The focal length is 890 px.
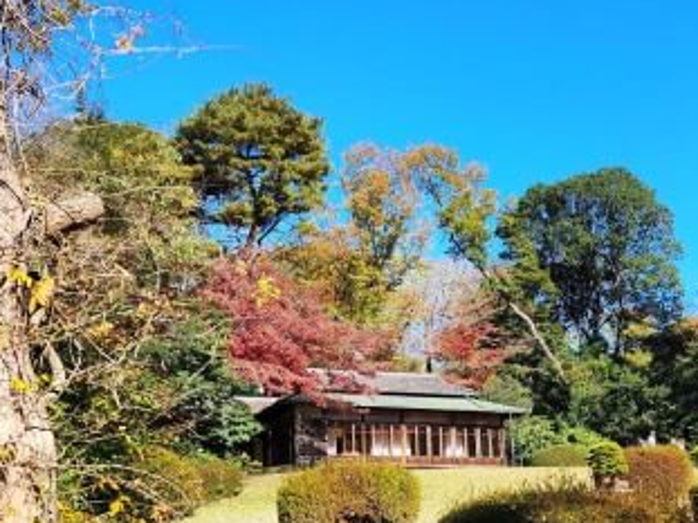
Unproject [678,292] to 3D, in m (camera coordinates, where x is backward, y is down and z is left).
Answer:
(-43.66, 1.59, -16.47)

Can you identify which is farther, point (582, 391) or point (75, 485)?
point (582, 391)

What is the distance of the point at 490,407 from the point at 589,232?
46.0ft

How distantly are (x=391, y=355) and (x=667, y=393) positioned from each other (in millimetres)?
12153

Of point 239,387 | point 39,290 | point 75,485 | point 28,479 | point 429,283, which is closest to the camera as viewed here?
point 39,290

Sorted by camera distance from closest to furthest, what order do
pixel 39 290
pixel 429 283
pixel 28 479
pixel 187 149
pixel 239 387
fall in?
pixel 39 290 → pixel 28 479 → pixel 239 387 → pixel 187 149 → pixel 429 283

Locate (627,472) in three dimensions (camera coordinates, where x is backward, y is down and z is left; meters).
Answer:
(-17.78, 4.35, -5.75)

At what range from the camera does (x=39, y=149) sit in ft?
18.5

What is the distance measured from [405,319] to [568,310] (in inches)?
392

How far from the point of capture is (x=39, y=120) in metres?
4.83

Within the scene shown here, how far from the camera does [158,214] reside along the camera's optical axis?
5597mm

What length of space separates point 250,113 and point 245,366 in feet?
44.2

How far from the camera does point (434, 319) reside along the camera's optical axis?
42746mm

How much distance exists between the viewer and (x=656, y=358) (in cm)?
4111

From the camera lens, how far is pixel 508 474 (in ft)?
84.1

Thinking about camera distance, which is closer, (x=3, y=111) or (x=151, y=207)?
(x=3, y=111)

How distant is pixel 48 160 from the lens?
559 centimetres

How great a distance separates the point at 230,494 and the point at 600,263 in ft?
94.7

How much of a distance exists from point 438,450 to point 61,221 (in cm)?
3221

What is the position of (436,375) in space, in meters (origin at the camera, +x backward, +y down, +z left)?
(-37.45, 4.91, -3.74)

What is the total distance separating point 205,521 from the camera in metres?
18.2

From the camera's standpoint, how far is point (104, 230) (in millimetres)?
6870

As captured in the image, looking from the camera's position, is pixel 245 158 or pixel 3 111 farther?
pixel 245 158
